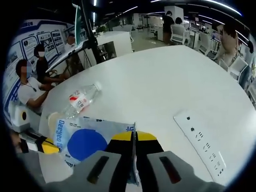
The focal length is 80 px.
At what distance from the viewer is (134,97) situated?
254mm

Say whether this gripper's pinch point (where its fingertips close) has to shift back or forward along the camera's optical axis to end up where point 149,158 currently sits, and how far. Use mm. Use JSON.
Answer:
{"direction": "back", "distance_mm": 77}

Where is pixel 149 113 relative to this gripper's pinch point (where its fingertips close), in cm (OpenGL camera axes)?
(3.1, 0.3, -8.3)

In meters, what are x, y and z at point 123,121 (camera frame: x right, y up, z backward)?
(-0.024, -0.071, -0.204)

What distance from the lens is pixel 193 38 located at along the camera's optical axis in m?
2.017

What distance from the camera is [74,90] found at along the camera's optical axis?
0.317 m

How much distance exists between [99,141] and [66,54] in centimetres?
46.3

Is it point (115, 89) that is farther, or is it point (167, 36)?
point (167, 36)

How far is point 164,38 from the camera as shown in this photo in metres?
2.697

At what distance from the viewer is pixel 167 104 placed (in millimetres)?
221

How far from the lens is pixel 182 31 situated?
1.595 meters

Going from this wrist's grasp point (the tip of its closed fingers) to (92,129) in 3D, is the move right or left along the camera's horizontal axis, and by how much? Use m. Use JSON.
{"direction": "left", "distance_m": 0.087}

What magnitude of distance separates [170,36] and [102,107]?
3380 millimetres

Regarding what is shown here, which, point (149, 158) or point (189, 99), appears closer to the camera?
point (149, 158)

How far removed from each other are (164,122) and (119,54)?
1903 mm

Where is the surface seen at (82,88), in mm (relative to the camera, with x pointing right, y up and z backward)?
(-157, 14, -233)

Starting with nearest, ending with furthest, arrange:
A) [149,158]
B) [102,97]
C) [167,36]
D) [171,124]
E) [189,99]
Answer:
[149,158] < [171,124] < [189,99] < [102,97] < [167,36]

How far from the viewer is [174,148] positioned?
139 millimetres

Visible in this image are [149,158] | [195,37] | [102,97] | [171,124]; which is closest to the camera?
[149,158]

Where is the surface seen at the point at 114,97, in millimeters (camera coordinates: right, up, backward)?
(-57, -15, -261)

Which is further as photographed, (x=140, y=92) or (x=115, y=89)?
(x=115, y=89)

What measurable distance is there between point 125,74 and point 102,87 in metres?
0.105

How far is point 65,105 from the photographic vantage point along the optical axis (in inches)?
10.34

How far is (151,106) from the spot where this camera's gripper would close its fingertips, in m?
0.105

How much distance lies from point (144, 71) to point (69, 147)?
35.6 cm

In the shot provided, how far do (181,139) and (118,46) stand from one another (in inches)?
75.33

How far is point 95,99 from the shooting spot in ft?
0.869
